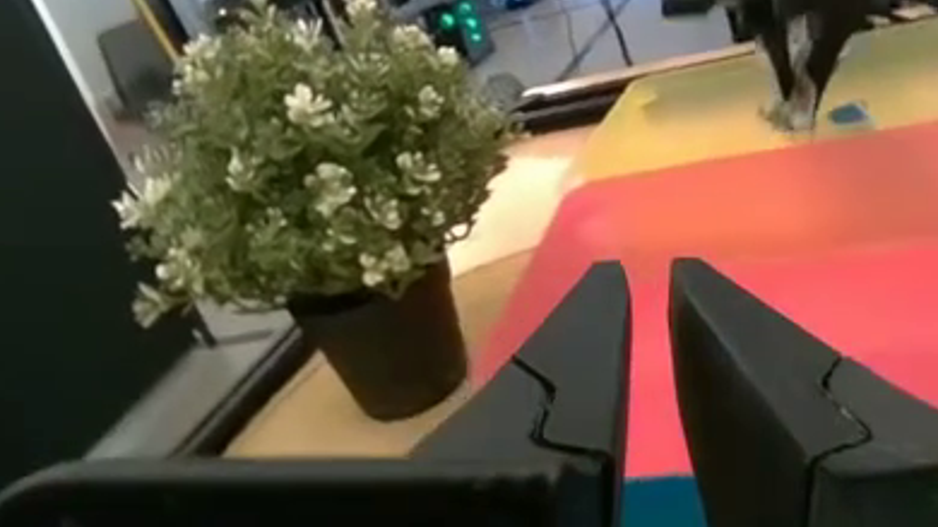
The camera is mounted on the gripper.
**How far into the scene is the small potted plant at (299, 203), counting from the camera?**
35.2 cm

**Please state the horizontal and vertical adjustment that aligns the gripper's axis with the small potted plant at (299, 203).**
left by 13.3 cm; down by 8.8 cm

